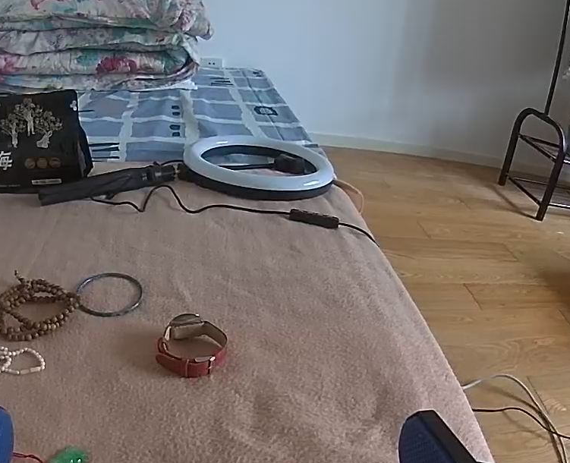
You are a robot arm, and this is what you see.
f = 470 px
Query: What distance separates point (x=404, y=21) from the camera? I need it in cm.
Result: 177.4 cm
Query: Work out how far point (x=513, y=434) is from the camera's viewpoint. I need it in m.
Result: 0.766 m
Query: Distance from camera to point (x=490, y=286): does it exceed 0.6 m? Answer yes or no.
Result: yes
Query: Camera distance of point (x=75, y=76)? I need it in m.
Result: 1.196 m
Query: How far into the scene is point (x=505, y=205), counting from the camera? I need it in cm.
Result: 175.6 cm
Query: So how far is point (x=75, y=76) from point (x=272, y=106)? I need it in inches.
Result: 22.5 in
